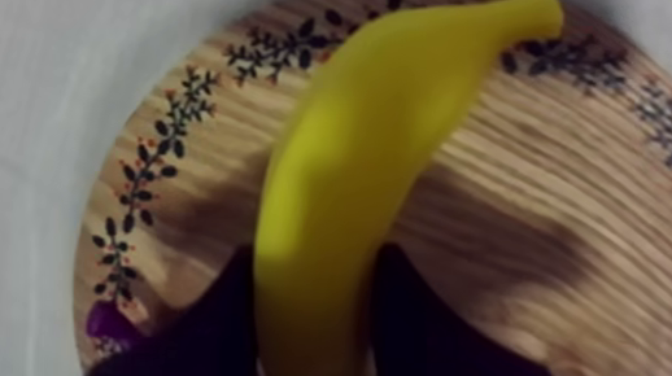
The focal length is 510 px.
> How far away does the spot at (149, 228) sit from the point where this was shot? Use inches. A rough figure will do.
Approx. 8 inches.
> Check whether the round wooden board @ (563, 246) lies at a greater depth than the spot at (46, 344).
Nope.
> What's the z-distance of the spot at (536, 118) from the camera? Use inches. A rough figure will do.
Approx. 7 inches.
